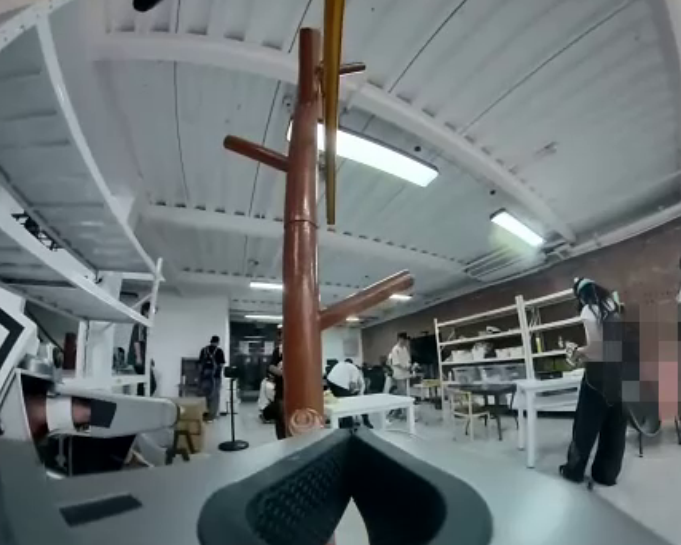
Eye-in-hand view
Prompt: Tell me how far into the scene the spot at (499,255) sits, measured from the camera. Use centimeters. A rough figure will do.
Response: About 375 centimeters

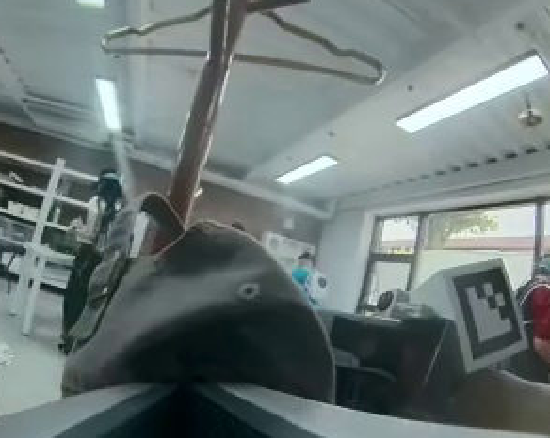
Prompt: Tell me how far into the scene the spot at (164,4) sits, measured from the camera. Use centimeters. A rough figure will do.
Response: About 185 centimeters

